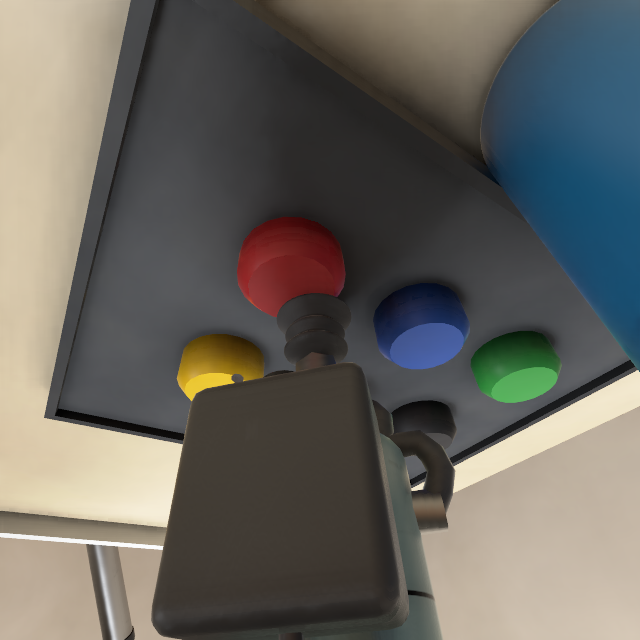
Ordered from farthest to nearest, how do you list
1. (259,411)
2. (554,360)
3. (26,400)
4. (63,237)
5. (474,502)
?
(474,502) > (26,400) > (554,360) > (63,237) > (259,411)

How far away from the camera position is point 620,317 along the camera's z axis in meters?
0.06

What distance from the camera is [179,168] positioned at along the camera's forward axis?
0.10 meters

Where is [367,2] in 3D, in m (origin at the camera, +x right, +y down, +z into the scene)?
(0.011, -0.072, 0.089)

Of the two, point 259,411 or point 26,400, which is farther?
point 26,400

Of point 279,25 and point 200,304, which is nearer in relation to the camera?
point 279,25

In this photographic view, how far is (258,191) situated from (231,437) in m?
0.07

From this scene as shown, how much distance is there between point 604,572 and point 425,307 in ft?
3.13

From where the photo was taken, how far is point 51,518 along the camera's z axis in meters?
0.32

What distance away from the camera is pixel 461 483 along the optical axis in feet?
1.03

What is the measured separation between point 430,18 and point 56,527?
402mm

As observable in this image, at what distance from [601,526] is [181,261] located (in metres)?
1.00

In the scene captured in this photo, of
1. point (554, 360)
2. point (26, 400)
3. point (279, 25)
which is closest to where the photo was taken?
point (279, 25)

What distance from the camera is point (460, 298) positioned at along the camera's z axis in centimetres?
14.7

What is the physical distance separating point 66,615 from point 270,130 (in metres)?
2.17

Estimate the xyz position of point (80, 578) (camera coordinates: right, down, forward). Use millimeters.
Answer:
(-1015, 1095, 1660)

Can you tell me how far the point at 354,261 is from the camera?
0.430 feet

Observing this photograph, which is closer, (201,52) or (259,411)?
(259,411)

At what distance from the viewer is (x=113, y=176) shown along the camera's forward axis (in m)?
0.10

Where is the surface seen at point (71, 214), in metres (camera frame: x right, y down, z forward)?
(-0.078, -0.033, 0.124)

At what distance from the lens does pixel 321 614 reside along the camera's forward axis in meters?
0.04

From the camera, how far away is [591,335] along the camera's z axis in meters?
0.17
